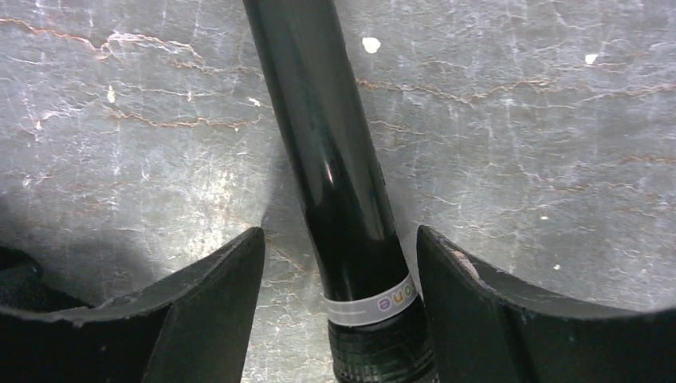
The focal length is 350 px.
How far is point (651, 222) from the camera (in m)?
0.164
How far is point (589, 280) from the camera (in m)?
0.167
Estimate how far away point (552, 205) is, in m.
0.160
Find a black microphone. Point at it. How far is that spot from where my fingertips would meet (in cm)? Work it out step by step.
Where the fingertips would meet: at (338, 235), depth ≈ 14.9 cm
Black microphone: at (379, 339), depth ≈ 11.8 cm
Forward = object depth - fingertip depth = 11.8 - 14.9 = -3.1 cm
Right of the fingertips ≈ 1.4 cm
Down from the fingertips ≈ 3.2 cm
Total distance = sqrt(forward^2 + right^2 + down^2) = sqrt((-3.1)^2 + 1.4^2 + 3.2^2) = 4.7 cm
